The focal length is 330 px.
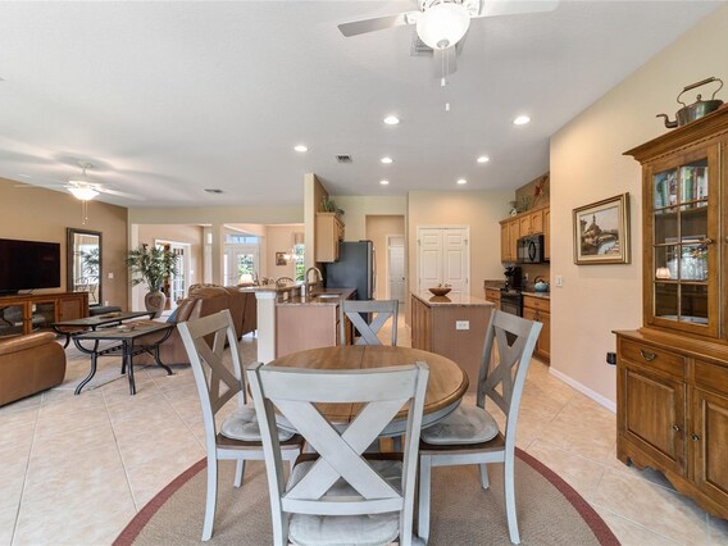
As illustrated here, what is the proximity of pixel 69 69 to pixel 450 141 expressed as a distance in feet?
11.0

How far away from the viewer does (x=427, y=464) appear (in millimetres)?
1364

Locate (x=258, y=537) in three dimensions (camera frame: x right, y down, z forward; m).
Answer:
(-0.48, 1.22, 1.54)

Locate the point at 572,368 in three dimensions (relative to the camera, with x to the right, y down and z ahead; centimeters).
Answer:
(209, 95, 321)

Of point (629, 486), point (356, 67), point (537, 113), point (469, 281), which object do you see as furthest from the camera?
point (469, 281)

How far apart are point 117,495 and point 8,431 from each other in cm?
152

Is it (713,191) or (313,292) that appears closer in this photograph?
(713,191)

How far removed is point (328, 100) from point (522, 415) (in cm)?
312

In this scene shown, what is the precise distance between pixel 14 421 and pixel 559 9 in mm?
4816

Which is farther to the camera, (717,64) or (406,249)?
(406,249)

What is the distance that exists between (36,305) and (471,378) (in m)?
6.78

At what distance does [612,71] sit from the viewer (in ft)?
7.78

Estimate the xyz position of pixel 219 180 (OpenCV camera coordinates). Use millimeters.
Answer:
(-2370, -1543, 5591)

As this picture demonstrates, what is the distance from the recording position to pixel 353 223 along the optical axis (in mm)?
6641

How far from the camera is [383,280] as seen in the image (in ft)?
29.1

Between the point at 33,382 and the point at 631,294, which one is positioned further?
the point at 33,382

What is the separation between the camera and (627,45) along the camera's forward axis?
209 cm

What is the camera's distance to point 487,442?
1441 millimetres

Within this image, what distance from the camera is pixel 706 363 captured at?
145 cm

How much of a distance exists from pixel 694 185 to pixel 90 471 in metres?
3.79

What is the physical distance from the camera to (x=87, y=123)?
11.1 ft

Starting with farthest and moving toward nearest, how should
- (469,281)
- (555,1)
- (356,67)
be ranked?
(469,281)
(356,67)
(555,1)

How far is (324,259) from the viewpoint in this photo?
5283 millimetres
